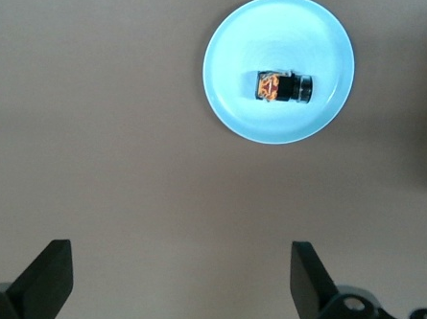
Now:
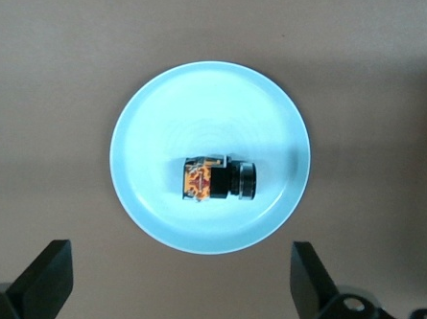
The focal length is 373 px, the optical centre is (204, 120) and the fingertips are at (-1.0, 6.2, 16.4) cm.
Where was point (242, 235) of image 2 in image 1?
[298, 130]
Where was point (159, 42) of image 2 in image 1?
out of view
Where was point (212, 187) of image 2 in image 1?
[279, 91]
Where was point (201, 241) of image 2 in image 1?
[267, 135]
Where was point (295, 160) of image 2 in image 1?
[341, 75]
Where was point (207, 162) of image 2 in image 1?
[275, 73]
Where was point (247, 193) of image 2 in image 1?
[304, 98]
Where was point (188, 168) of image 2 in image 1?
[262, 76]
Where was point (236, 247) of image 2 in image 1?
[293, 139]
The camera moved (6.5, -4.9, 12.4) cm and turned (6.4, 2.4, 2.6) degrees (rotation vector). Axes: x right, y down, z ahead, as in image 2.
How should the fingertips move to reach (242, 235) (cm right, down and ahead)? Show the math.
In image 1: (298, 130)
Lens distortion: small
Corrected for the turn = (298, 130) rotated by (-6.4, -2.4, -2.6) degrees = (284, 168)
Parallax in y = 168 − 235 = -67 px
Pixels from centre = 168 − 120 = 48 px
Depth = (focal length × move down − pixels from centre × move ahead) ÷ parallax = (373 × (-4.9) − 48 × 12.4) ÷ (-67) = (-1827.7 − 595.2) ÷ (-67) = -2422.9 ÷ (-67) = 36.2 cm
Right of the camera = (x − centre x) × depth ÷ focal length = (242 − 204) × 36.2 ÷ 373 = 3.7 cm
Down from the camera = (y − centre y) × depth ÷ focal length = (235 − 120) × 36.2 ÷ 373 = 11.2 cm
Offset = (right, down, depth) − fingertips = (3.7, 11.2, 36.2) − (-1.0, 6.2, 16.4) = (4.7, 5.0, 19.8) cm
Would closing now pinch that exact spot? no
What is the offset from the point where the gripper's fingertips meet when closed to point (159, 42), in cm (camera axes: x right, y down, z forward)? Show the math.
In image 1: out of view, so can't triangulate
Depth ≈ 34.7 cm
Right of the camera = (x − centre x) × depth ÷ focal length = (159 − 204) × 34.7 ÷ 373 = -4.2 cm
Down from the camera = (y − centre y) × depth ÷ focal length = (42 − 120) × 34.7 ÷ 373 = -7.3 cm
Offset = (right, down, depth) − fingertips = (-4.2, -7.3, 34.7) − (-1.0, 6.2, 16.4) = (-3.2, -13.5, 18.3) cm
Would closing now pinch that exact spot? no
